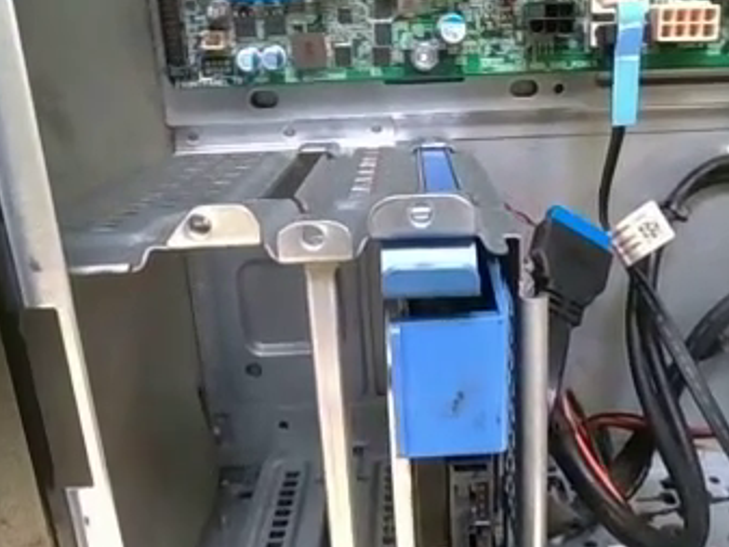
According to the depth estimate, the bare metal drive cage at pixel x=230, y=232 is 5.8in from the camera.
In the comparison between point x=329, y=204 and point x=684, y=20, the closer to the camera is point x=329, y=204.
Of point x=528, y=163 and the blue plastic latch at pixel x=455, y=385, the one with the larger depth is point x=528, y=163.
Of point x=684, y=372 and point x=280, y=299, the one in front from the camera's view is point x=684, y=372.
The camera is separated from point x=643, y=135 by 11.6in.
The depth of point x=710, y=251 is 12.0in.
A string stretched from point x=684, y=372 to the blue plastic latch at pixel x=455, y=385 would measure 5.3in.
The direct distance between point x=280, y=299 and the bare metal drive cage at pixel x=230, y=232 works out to 6.7in.
